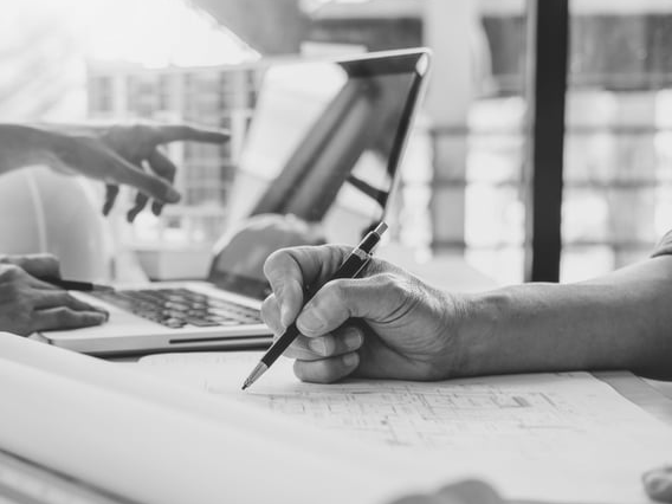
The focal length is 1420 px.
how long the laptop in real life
35.6 centimeters.
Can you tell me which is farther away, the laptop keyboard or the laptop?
The laptop.
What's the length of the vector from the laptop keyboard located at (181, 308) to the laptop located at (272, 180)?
24.5 centimeters.
